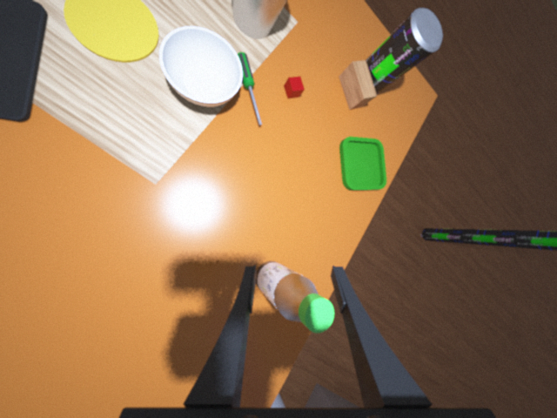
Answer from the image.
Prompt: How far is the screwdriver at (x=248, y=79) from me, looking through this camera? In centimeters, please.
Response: 30.8 cm

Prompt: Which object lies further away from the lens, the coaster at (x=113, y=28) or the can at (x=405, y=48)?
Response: the can

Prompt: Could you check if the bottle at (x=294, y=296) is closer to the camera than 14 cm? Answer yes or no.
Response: no

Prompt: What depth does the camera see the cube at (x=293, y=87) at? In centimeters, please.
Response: 33.0 cm

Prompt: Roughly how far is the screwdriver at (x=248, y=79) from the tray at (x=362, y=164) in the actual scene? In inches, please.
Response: 9.8 in

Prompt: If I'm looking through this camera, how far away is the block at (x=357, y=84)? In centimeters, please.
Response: 36.2 cm

